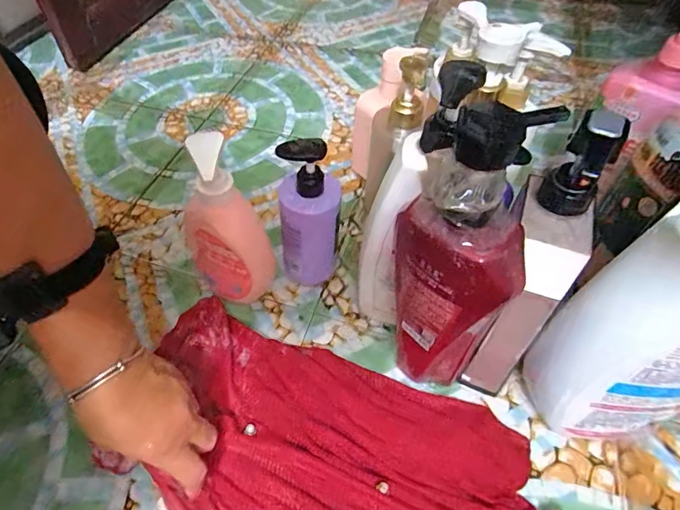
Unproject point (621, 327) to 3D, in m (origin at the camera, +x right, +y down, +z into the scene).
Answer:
(0.181, 0.046, 0.311)

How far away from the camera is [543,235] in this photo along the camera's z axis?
0.327 metres

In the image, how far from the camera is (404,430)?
0.408m

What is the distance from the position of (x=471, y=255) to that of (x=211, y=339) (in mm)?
299

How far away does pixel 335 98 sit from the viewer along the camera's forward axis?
776mm

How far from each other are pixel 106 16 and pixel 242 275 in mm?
833

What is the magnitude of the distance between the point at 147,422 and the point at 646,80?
533mm

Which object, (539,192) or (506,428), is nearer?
(539,192)

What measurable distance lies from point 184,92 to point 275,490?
2.216 ft

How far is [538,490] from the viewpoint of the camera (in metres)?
0.394

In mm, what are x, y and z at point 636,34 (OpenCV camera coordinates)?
(618, -471, 978)

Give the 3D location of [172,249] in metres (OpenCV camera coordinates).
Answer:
(-0.215, -0.008, 0.533)

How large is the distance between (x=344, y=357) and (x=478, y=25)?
367 millimetres

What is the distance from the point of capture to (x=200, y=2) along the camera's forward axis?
106.4 centimetres

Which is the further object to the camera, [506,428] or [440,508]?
[506,428]

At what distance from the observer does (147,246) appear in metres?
0.532

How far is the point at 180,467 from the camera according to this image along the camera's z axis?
0.325 meters

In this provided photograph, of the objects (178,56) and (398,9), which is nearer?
(178,56)

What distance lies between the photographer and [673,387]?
327 mm

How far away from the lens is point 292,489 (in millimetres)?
380

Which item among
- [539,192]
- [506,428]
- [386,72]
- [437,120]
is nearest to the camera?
[437,120]

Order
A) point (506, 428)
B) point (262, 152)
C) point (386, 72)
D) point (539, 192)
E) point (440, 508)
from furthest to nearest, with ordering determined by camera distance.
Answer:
point (262, 152) → point (386, 72) → point (506, 428) → point (440, 508) → point (539, 192)

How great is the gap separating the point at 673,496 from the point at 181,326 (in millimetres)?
466
